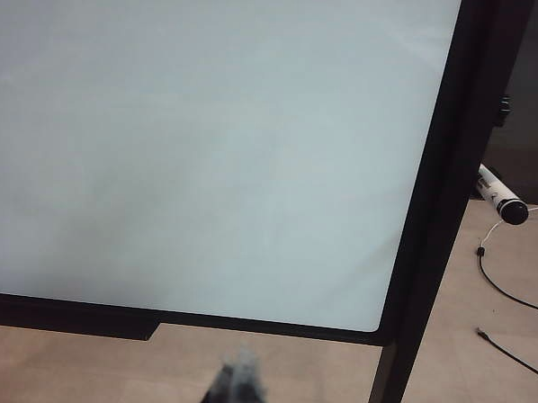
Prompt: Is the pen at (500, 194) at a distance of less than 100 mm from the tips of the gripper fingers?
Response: no

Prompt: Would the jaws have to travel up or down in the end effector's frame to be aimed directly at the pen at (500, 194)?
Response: down

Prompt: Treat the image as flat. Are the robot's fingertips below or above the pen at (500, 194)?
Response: below

